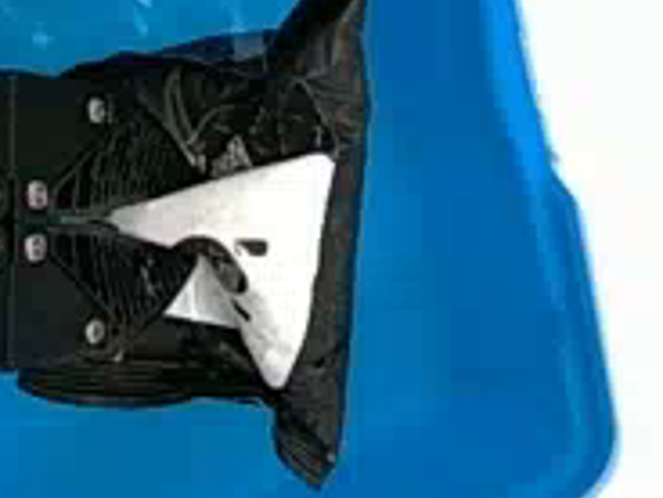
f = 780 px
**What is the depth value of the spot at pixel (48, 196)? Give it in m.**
It's about 0.146 m away.

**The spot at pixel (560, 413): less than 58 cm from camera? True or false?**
True.

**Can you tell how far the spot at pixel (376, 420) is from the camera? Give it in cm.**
Somewhere near 33.5 cm.

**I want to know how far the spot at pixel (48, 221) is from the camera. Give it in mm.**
145 mm or so.

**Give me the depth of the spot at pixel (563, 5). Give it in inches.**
The depth is 12.9 in.

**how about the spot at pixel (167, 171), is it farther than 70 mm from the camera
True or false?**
True.

